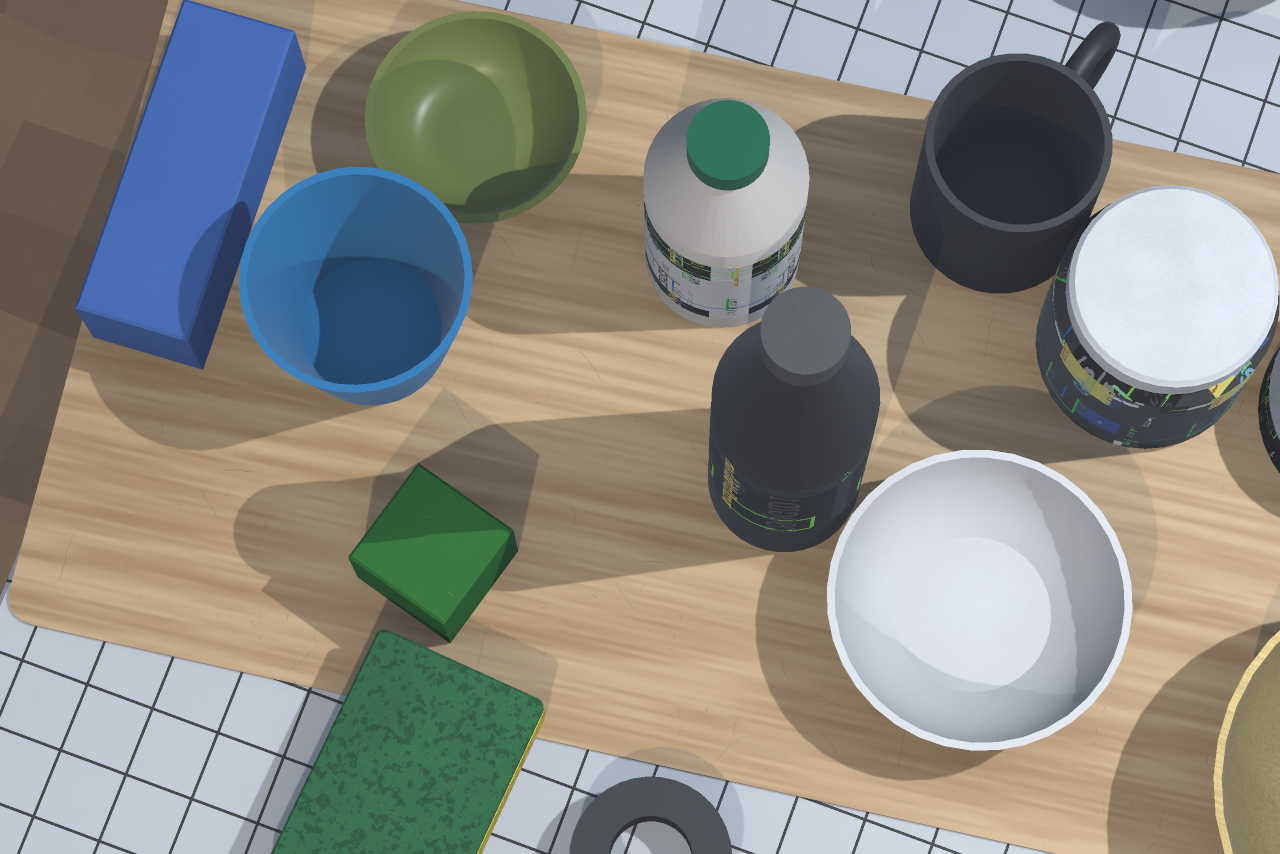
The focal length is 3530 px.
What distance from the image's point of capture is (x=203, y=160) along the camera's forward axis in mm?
1369

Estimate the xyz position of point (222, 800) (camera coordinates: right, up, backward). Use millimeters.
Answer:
(-161, -144, -1363)

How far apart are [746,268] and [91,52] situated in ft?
2.920

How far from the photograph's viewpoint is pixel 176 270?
1.360 m

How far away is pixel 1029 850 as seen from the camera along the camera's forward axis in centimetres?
135.6

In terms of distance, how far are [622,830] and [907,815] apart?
0.361 ft

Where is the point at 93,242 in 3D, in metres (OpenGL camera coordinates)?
(-0.323, 0.109, -2.086)

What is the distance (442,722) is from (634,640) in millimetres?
85

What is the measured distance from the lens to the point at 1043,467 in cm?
135.0

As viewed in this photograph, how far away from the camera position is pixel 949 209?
1329 millimetres

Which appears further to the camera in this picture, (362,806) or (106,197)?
(106,197)

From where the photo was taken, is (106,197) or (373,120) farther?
(106,197)

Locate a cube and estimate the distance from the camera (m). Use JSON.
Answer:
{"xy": [434, 552], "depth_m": 1.337}

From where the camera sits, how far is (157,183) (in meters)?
1.367

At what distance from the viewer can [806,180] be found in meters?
1.305

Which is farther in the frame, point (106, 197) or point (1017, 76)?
point (106, 197)

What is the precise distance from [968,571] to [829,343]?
238mm

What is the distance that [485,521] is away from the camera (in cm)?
133.9

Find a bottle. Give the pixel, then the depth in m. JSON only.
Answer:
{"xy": [724, 211], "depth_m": 1.284}
